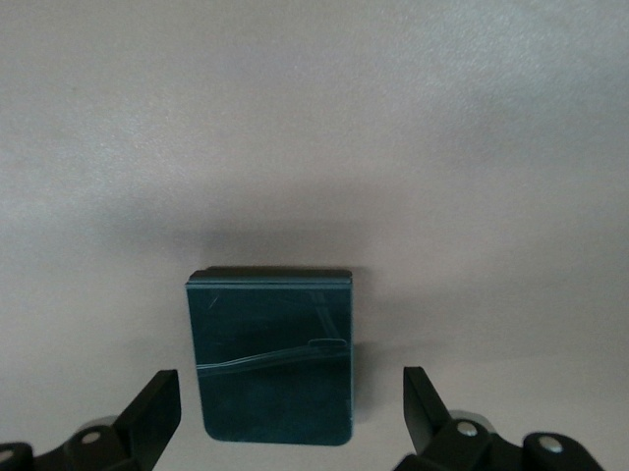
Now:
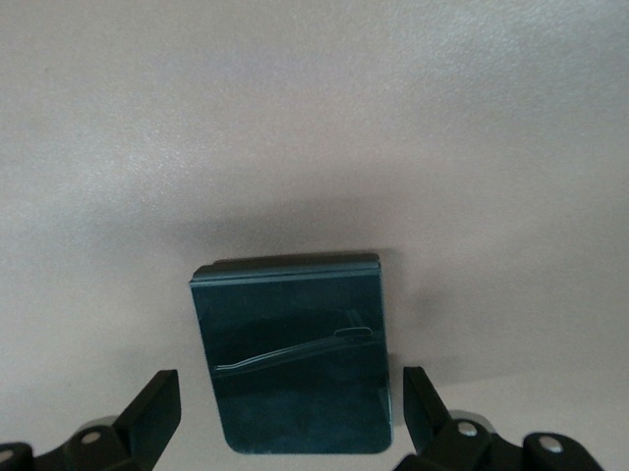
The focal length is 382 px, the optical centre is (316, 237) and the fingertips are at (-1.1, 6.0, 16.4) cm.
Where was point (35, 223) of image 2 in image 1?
[47, 221]
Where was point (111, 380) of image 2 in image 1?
[102, 368]
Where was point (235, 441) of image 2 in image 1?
[213, 429]
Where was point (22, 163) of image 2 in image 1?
[41, 167]
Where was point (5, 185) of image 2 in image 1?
[23, 185]
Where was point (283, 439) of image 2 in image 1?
[256, 429]
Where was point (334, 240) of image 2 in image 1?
[314, 256]
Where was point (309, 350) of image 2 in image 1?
[288, 357]
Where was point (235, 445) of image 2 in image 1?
[213, 433]
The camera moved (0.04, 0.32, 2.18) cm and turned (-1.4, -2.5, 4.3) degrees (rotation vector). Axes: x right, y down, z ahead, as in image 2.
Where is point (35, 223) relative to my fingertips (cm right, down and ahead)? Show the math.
Match in image 1: (47, 221)
Lens distortion: small
Without the rotation = (47, 221) rotated by (1.4, 2.5, -4.3) degrees = (70, 231)
Shift in x = 70 - 35 = 35 px
Pixels from centre = 70 - 316 = -246 px
Depth = (focal length * move right - pixels from centre * move ahead) / shift = (382 * 0.04 - (-246) * 2.18) / 35 = (15.28 - (-536.28)) / 35 = 551.56 / 35 = 15.8 cm
Right of the camera ≈ -11.8 cm
Down from the camera ≈ -0.6 cm
From the fingertips = (right, down, depth) - fingertips = (-11.8, -0.6, 15.8) - (-1.1, 6.0, 16.4) = (-10.7, -6.6, -0.6) cm
Between the fingers? no
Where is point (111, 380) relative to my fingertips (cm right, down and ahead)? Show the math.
Match in image 1: (102, 368)
Lens distortion: small
Without the rotation = (102, 368) rotated by (1.4, 2.5, -4.3) degrees = (135, 369)
Shift in x = 135 - 111 = 24 px
Pixels from centre = 135 - 316 = -181 px
Depth = (focal length * move right - pixels from centre * move ahead) / shift = (382 * 0.04 - (-181) * 2.18) / 24 = (15.28 - (-394.58)) / 24 = 409.86 / 24 = 17.1 cm
Right of the camera ≈ -9.3 cm
Down from the camera ≈ 6.5 cm
From the fingertips = (right, down, depth) - fingertips = (-9.3, 6.5, 17.1) - (-1.1, 6.0, 16.4) = (-8.2, 0.5, 0.7) cm
Between the fingers? no
